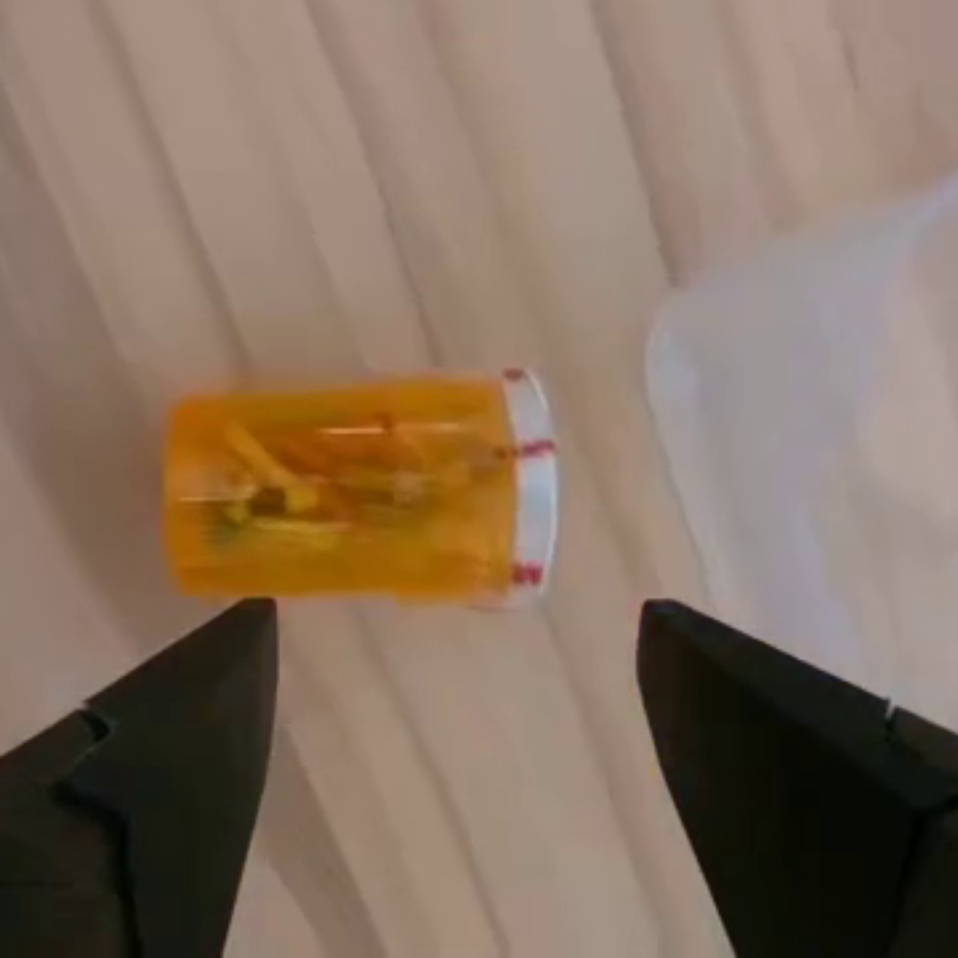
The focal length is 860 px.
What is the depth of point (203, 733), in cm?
7.5
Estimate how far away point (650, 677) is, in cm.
10.4
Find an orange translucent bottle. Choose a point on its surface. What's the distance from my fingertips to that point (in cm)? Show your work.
Where the fingertips would meet: at (472, 630), depth ≈ 10.9 cm
Orange translucent bottle: at (355, 490), depth ≈ 14.9 cm
Ahead = object depth − fingertip depth = 14.9 − 10.9 = 4.0 cm
Right of the fingertips ≈ -1.6 cm
Down from the fingertips ≈ -1.7 cm
Straight-line distance = √(ahead² + right² + down²) = √(4.0² + (-1.6)² + (-1.7)²) = 4.6 cm
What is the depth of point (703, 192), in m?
0.190
